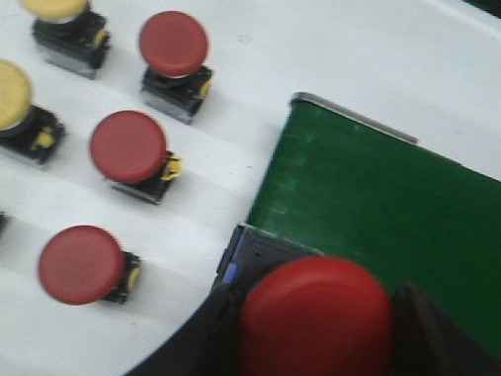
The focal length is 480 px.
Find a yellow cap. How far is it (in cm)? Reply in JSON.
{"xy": [16, 93], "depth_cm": 24.6}
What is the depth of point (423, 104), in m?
0.39
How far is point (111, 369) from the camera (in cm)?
29.5
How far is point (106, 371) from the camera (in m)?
0.29
